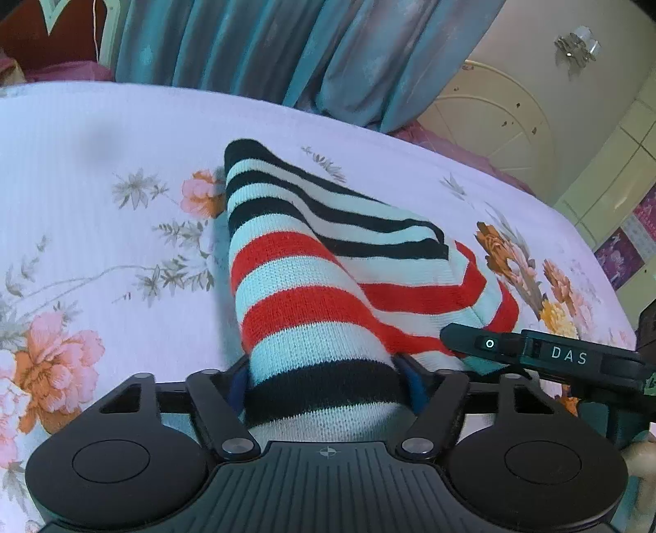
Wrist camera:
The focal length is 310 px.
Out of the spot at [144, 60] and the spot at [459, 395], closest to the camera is the spot at [459, 395].
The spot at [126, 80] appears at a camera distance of 35.5 in.
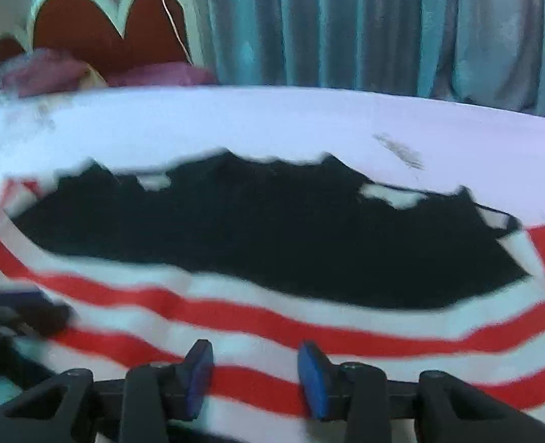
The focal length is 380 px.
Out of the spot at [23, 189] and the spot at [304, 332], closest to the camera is the spot at [304, 332].
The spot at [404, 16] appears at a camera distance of 46.0 in.
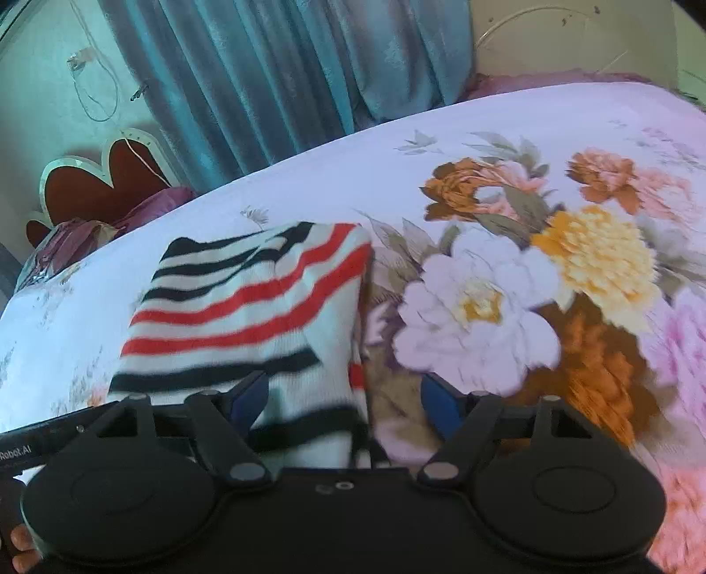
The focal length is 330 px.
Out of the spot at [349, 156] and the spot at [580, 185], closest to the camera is the spot at [580, 185].
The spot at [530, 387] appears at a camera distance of 6.5 in.
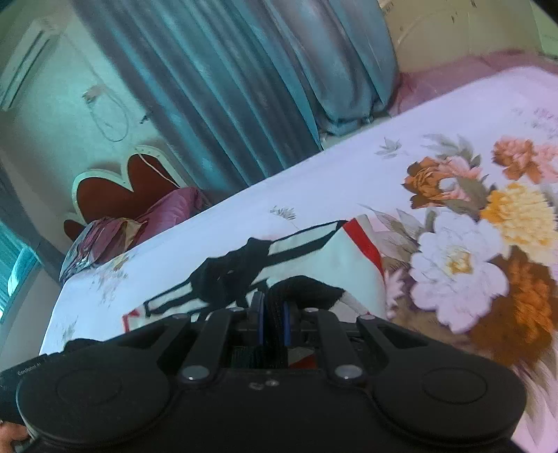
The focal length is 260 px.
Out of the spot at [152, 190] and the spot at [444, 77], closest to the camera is the spot at [444, 77].
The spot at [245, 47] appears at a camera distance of 44.3 in.
